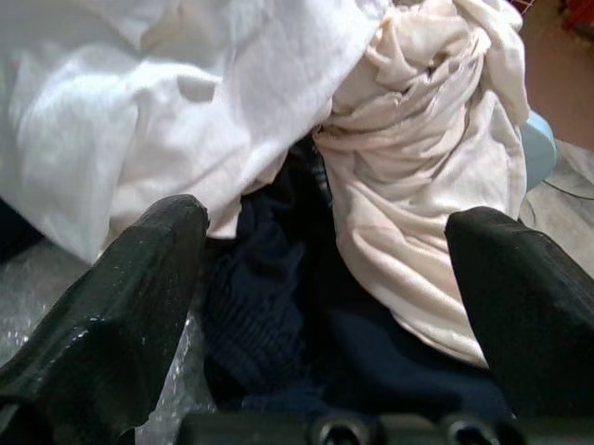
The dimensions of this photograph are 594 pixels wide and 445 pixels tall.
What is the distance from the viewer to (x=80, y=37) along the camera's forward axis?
0.141 metres

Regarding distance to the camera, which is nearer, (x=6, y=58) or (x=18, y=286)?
(x=6, y=58)

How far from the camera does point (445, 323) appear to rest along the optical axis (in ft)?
0.580

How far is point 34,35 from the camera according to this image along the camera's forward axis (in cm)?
14.3

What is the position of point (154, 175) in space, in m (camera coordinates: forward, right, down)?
(0.152, -0.058, -0.019)

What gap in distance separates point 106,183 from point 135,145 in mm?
18

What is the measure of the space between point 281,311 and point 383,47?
152 millimetres

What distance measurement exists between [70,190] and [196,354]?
0.114 meters

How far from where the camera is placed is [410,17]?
0.633ft

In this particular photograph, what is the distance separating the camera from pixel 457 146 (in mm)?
215

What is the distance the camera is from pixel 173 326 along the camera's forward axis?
0.258ft

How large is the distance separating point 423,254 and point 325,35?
11.6 centimetres

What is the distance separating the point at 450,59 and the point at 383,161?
0.062 m

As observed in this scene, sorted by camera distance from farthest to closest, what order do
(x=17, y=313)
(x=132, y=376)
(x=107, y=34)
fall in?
1. (x=17, y=313)
2. (x=107, y=34)
3. (x=132, y=376)

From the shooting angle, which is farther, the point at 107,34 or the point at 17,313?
the point at 17,313

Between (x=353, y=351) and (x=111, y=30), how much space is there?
17.8 cm

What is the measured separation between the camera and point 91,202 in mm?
146

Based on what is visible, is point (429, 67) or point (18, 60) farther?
point (429, 67)

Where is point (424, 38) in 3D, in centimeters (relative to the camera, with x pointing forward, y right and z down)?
(19.0, 6.5, -9.4)

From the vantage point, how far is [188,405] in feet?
0.672

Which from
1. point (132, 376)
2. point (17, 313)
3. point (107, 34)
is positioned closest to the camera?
point (132, 376)

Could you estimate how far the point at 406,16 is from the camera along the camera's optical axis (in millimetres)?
193

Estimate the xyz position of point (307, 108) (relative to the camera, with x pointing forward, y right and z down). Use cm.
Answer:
(15.3, 0.4, -4.6)
